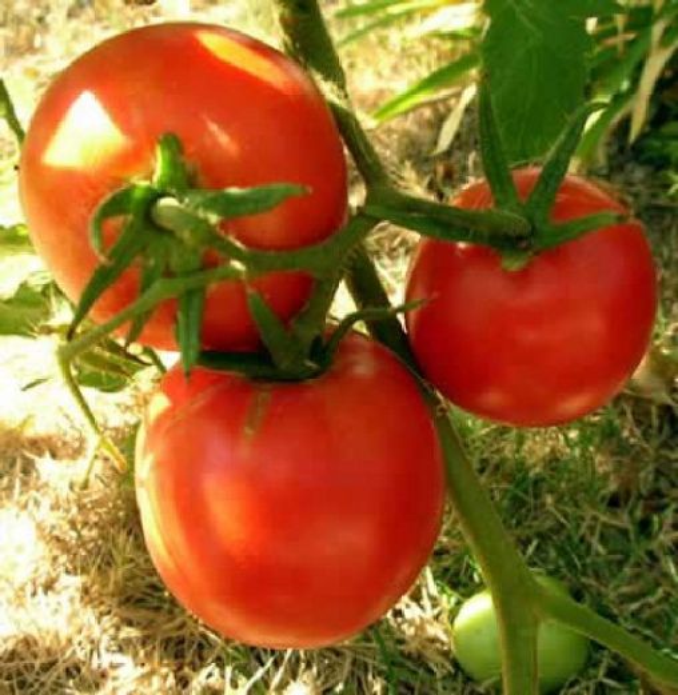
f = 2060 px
The camera's distance to the small red tomato at (x=291, y=495) comes out to 44.4cm.
The green sepal at (x=495, y=155) and the surface at (x=164, y=428) sit about 9.6cm from each other.
The estimated depth of the red tomato at (x=218, y=140) from the camera is 41.6cm.
From the red tomato at (x=218, y=140) to the small red tomato at (x=291, y=495) it is 8.0cm.
The z-distance from the camera to the green sepal at (x=495, y=155) is 45.9cm.
Seen from the camera, the surface at (x=187, y=491) lies at a depth of 45.2cm.
